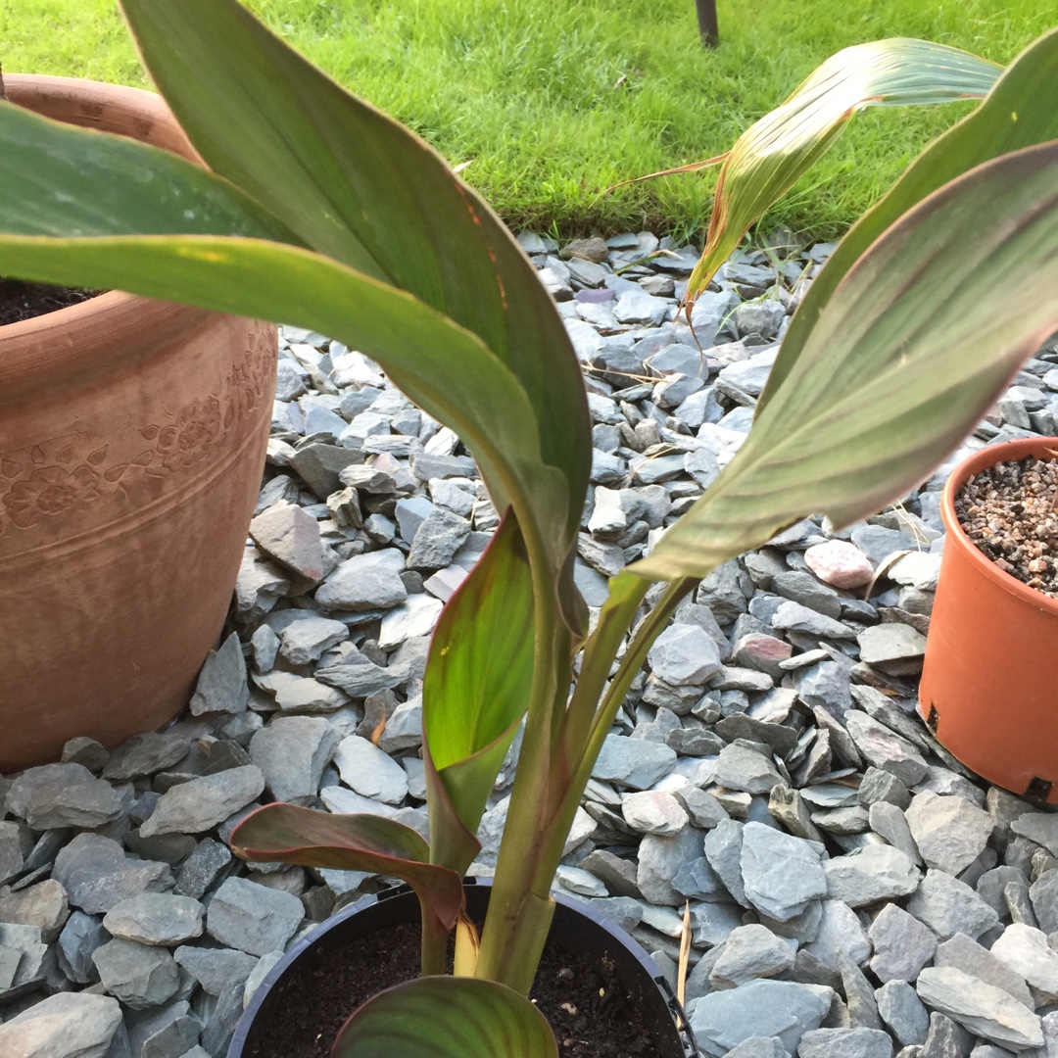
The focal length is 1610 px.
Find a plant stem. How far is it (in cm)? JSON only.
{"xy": [528, 796], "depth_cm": 88.4}
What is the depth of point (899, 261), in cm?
69.8
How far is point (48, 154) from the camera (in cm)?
68.1
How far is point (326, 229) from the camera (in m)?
0.754
